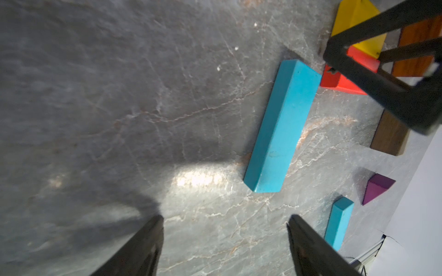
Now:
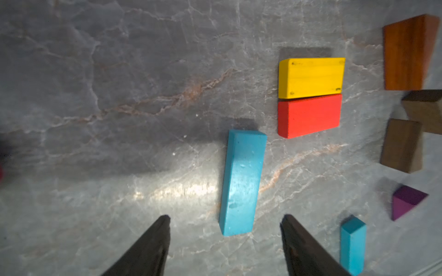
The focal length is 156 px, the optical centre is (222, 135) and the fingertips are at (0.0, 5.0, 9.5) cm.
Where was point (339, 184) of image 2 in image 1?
[342, 161]
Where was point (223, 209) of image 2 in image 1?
[256, 160]
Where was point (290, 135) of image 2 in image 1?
[337, 85]
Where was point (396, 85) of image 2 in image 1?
[403, 74]
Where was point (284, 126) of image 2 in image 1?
[332, 76]
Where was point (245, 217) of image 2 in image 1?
[279, 171]
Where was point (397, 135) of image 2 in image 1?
[391, 121]
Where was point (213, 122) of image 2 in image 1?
[268, 44]
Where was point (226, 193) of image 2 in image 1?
[267, 138]
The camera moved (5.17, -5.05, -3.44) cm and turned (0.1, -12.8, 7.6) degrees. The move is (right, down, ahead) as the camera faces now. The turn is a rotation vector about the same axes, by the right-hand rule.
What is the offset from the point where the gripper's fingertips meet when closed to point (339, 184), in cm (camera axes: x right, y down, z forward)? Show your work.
Same point in image 1: (342, 161)
Lens distortion: small
With the camera's turn undone = (342, 161) rotated by (-0.1, 12.8, -7.6) degrees = (414, 145)
Disparity in x = 414 - 339 = 75 px
Pixels from centre = 414 - 222 = 192 px
Depth = (focal length × move right - pixels from centre × move ahead) / disparity = (156 × 5.17 - 192 × (-3.44)) / 75 = (806.52 - (-660.48)) / 75 = 1467 / 75 = 19.6 cm
Right of the camera ≈ 14.7 cm
Down from the camera ≈ 5.8 cm
From the fingertips = (right, down, depth) - fingertips = (14.7, 5.8, 19.6) - (0.0, 5.0, 9.5) = (14.7, 0.8, 10.1) cm
Between the fingers? no
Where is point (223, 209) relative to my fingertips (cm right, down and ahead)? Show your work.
Same point in image 1: (256, 160)
Lens distortion: small
With the camera's turn undone = (256, 160) rotated by (-0.1, 12.8, -7.6) degrees = (298, 155)
Disparity in x = 298 - 223 = 75 px
Pixels from centre = 298 - 222 = 76 px
Depth = (focal length × move right - pixels from centre × move ahead) / disparity = (156 × 5.17 - 76 × (-3.44)) / 75 = (806.52 - (-261.44)) / 75 = 1067.96 / 75 = 14.2 cm
Right of the camera ≈ 0.0 cm
Down from the camera ≈ 6.3 cm
From the fingertips = (right, down, depth) - fingertips = (0.0, 6.3, 14.2) - (0.0, 5.0, 9.5) = (0.0, 1.3, 4.7) cm
Between the fingers? no
